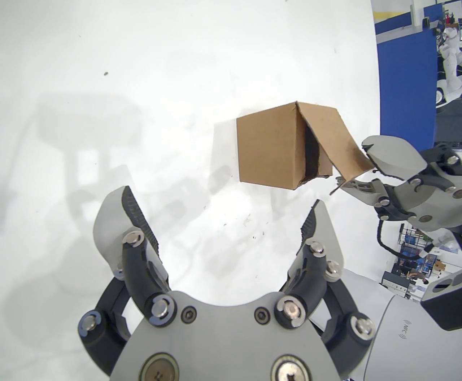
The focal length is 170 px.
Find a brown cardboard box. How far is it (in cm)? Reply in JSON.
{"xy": [291, 144], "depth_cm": 16.2}
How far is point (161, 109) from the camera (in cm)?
15.7
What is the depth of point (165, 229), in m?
0.180
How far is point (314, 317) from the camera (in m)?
0.398
